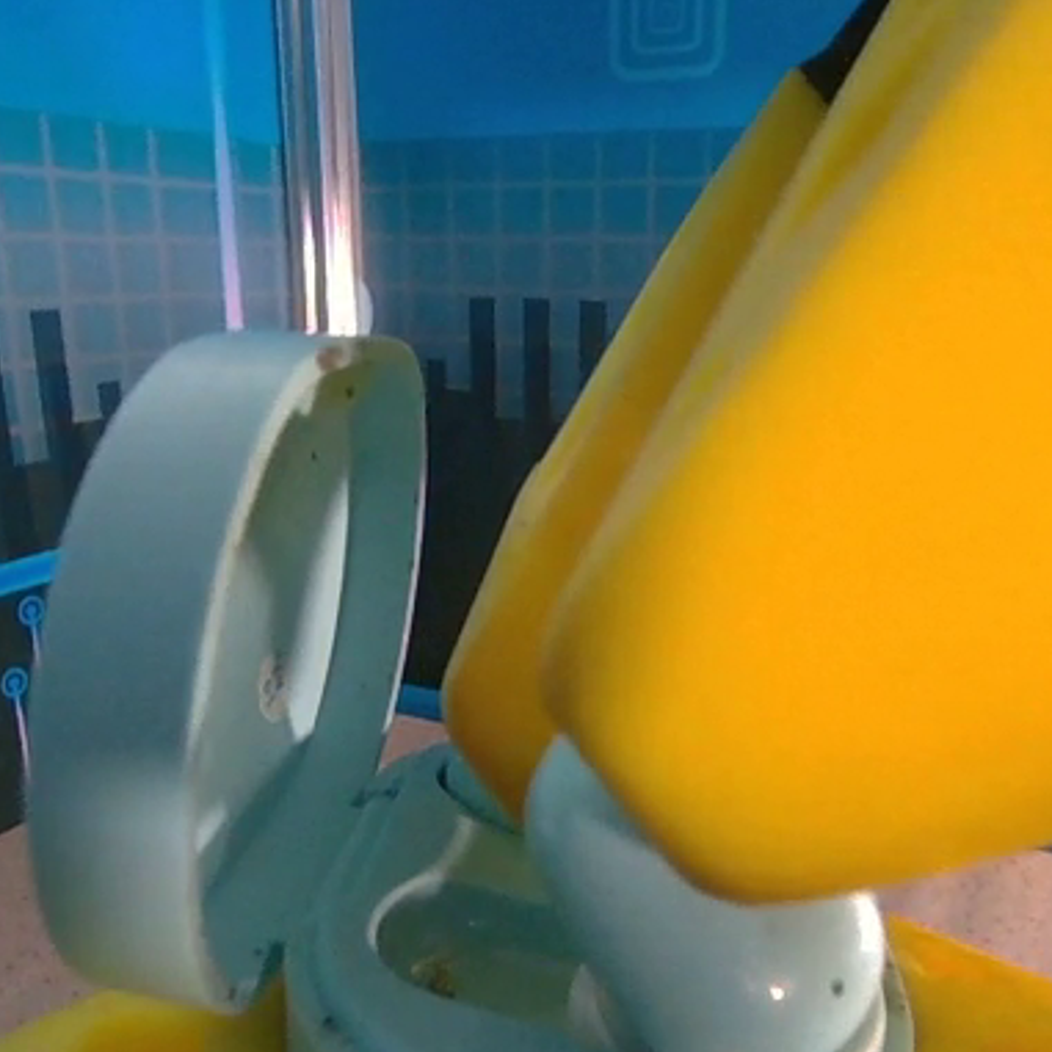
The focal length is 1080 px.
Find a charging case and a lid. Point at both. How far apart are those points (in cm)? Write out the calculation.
Charging case: pixel (202, 630), depth ≈ 5.1 cm
Lid: pixel (183, 826), depth ≈ 5.3 cm
Offset in the image plane ≈ 1.0 cm
Depth offset = 5.3 - 5.1 = 0.2 cm
Straight-line distance = sqrt(offset in the image plane^2 + depth offset^2) = sqrt(1.0^2 + 0.2^2) = 1.0 cm
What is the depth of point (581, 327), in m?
0.736
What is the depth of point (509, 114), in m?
0.720
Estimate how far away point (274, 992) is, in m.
0.068
